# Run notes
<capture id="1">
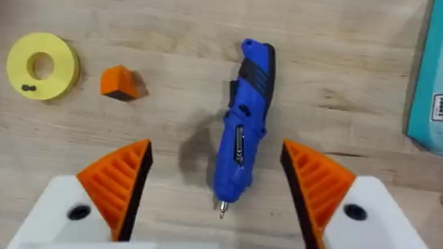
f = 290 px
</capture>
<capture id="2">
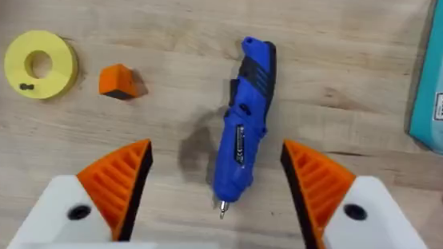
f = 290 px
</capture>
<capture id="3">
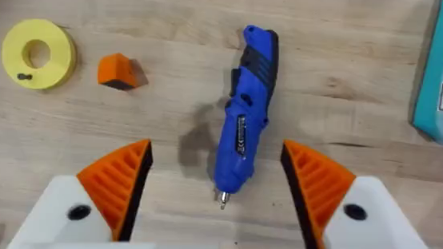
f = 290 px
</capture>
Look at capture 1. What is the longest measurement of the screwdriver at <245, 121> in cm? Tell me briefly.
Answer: 20.1 centimeters or so.
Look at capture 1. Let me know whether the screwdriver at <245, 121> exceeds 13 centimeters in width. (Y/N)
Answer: N
